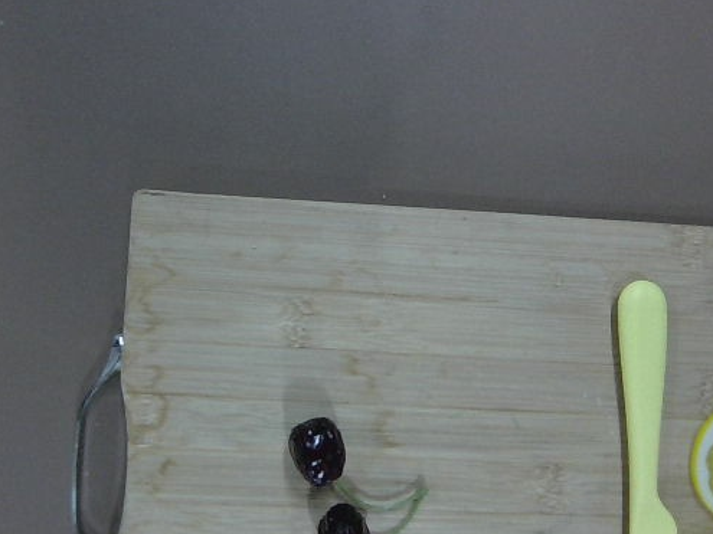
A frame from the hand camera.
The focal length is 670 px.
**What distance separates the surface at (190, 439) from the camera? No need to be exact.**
29 cm

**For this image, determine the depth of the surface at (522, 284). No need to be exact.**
30 cm

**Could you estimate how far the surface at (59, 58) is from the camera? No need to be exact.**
29 cm

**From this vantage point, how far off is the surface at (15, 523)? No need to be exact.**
29 cm

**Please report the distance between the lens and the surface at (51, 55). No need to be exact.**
28 cm

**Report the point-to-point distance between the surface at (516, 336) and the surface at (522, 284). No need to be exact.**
2 cm

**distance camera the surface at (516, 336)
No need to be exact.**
30 cm

